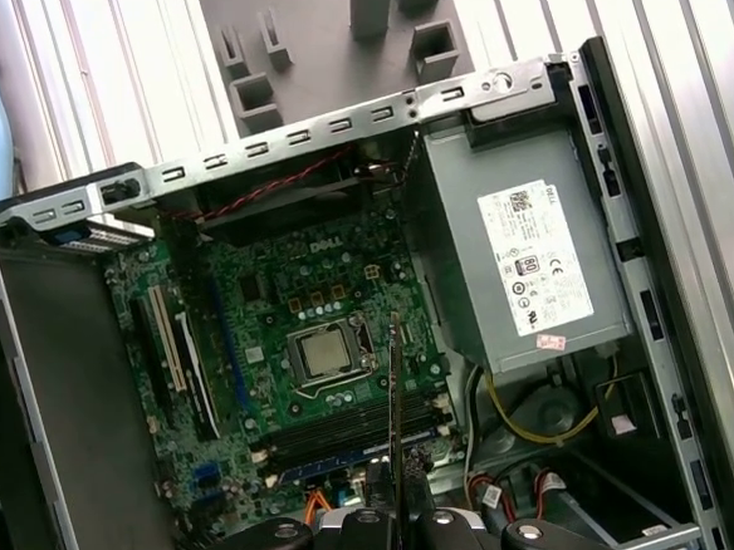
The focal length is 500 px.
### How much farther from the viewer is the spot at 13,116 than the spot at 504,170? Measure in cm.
by 15.2 cm

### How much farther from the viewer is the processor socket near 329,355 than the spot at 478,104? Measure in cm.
by 14.0 cm

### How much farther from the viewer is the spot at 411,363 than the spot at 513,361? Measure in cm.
by 13.4 cm

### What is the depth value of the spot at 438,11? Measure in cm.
About 42.4 cm from the camera.

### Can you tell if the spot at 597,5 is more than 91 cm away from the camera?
no

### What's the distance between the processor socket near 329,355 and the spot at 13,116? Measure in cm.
I'd say 33.7 cm.

